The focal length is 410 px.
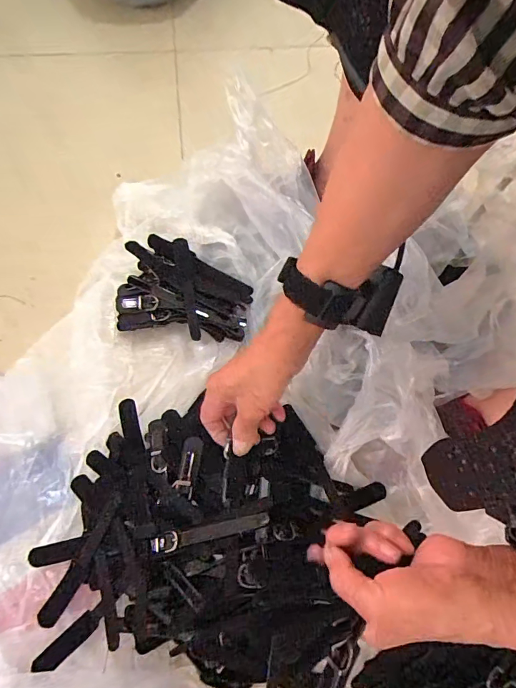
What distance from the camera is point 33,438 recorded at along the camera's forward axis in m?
0.414

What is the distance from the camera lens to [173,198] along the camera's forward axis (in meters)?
0.464

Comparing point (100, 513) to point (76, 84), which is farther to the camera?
point (76, 84)

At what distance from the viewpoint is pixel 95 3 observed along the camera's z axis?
0.697 m

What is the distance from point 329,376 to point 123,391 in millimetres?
221

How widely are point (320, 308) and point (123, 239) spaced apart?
295 mm

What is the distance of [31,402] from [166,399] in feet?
0.472

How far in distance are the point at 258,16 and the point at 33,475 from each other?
754 mm

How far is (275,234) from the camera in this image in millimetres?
391

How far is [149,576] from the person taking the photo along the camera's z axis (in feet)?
1.122

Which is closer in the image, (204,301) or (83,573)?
(83,573)

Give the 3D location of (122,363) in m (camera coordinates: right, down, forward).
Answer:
(-0.153, 0.022, 0.460)

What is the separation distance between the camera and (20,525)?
39.7 cm

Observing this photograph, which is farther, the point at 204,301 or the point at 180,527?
the point at 204,301

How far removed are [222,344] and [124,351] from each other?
0.114 meters

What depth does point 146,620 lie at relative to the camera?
1.122 ft

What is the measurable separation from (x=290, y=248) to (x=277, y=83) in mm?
397

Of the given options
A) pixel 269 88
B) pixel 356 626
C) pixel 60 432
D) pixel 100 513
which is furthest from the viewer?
pixel 269 88

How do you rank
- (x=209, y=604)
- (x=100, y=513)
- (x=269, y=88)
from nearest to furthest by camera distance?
1. (x=209, y=604)
2. (x=100, y=513)
3. (x=269, y=88)

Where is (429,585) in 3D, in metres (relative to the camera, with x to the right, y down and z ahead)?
(0.106, 0.148, 0.250)

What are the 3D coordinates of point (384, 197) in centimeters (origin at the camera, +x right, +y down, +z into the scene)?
(7.9, -9.2, 25.5)

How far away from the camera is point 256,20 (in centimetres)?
66.5

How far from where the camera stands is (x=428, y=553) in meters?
0.274
